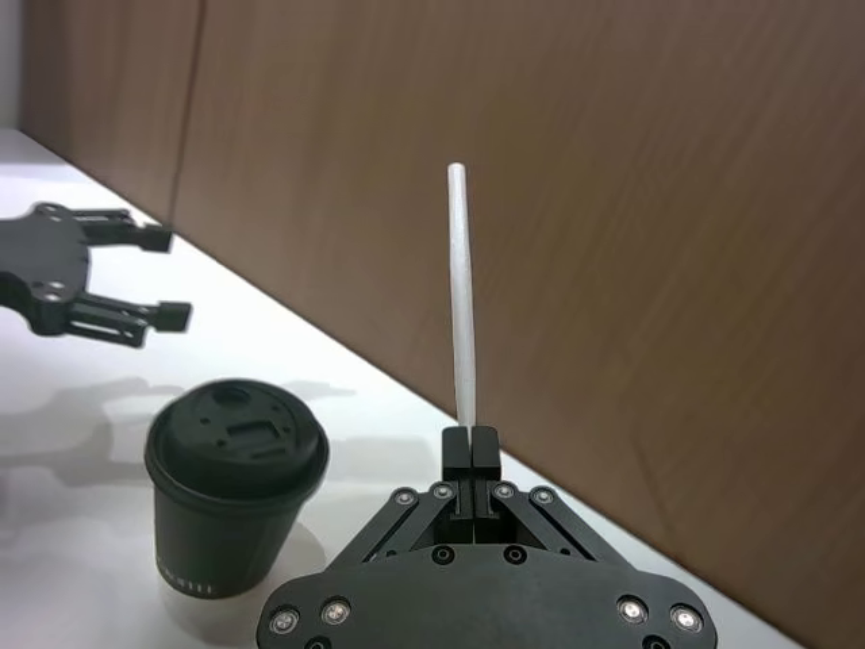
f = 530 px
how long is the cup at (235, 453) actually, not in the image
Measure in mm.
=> 114 mm
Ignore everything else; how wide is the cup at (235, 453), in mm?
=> 74 mm
